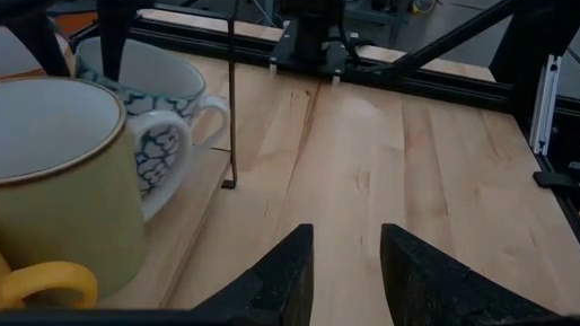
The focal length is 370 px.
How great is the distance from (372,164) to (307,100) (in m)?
0.163

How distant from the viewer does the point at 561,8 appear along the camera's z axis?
514 millimetres

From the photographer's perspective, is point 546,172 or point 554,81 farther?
point 554,81

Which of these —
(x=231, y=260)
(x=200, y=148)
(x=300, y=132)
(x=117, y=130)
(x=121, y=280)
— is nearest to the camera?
(x=117, y=130)

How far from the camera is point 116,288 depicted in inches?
9.80

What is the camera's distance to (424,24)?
332.7 centimetres

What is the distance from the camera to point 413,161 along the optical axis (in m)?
0.472

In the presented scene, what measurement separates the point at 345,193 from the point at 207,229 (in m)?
0.157

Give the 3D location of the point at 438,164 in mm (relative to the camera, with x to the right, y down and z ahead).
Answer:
(198, 1, 472)

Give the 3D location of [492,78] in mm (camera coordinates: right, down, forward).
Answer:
(405, -170, 704)

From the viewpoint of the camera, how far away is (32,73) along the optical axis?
0.854ft

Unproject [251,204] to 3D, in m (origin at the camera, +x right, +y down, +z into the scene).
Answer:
(-0.040, 0.044, 0.388)

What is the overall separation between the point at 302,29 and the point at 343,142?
22.4cm

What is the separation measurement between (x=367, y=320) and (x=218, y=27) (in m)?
0.626

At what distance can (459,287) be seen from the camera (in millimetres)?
64

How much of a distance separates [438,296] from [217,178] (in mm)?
300

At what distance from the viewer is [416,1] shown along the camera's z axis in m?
3.644

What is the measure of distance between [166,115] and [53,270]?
10.7cm

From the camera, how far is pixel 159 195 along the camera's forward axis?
276 mm

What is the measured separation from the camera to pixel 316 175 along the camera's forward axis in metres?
0.435

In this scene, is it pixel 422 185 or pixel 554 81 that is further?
pixel 554 81

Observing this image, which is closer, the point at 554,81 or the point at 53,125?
the point at 53,125

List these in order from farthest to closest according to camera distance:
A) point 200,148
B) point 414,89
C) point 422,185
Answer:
point 414,89 > point 422,185 > point 200,148
